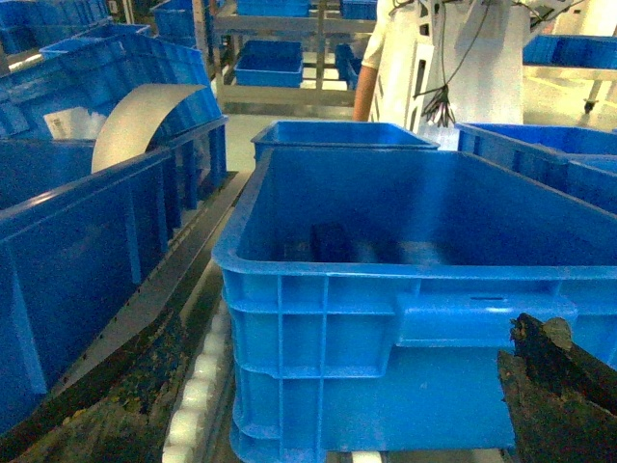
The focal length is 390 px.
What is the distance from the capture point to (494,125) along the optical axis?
40.52 inches

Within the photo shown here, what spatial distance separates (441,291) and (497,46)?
126.5 centimetres

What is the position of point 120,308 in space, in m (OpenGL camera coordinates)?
(-0.240, -0.082, -0.471)

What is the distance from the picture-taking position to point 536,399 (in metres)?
0.086

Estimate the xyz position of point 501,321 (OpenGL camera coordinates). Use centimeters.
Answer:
(10.4, -4.6, -22.0)

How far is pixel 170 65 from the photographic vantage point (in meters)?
0.717

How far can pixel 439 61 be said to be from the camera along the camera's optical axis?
1.205 meters

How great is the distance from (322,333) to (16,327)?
241mm

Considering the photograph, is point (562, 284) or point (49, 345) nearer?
point (562, 284)

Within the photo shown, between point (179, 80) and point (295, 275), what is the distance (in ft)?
2.276

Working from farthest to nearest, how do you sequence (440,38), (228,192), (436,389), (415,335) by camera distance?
(440,38) > (228,192) > (436,389) > (415,335)

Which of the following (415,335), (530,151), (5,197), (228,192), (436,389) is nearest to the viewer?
(415,335)

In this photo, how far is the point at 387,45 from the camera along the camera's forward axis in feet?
4.580

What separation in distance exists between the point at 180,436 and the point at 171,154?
448 mm

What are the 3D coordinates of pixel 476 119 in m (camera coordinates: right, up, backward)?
(0.516, 0.396, -1.262)

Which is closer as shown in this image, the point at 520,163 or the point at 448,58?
the point at 520,163

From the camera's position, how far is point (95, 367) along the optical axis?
0.264 feet

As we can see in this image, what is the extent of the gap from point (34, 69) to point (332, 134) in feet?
2.147

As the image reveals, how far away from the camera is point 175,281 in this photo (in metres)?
0.503

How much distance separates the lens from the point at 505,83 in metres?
1.237

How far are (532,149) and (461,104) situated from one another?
64.5cm

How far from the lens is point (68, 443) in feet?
0.203

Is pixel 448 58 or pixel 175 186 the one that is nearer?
pixel 175 186
